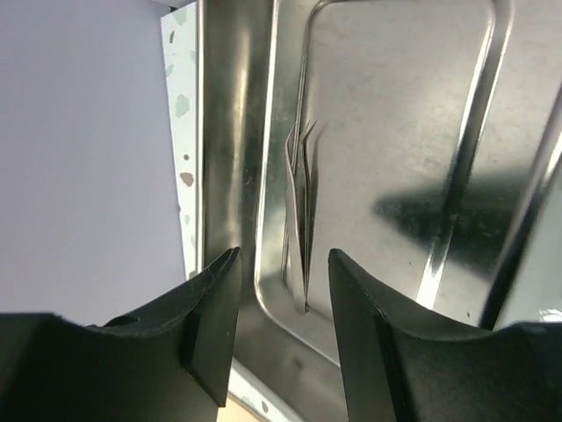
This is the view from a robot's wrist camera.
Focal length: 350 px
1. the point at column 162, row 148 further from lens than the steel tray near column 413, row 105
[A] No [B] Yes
[B]
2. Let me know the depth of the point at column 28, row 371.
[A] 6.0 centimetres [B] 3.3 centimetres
[B]
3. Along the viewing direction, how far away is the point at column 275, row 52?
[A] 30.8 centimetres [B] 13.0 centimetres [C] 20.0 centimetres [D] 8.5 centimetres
[C]
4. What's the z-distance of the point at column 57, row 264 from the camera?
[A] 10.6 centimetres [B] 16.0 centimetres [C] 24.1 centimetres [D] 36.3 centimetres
[C]
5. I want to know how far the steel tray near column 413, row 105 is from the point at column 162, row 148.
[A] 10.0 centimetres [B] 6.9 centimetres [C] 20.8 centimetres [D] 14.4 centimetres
[C]
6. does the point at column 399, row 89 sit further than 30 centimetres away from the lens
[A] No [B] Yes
[A]
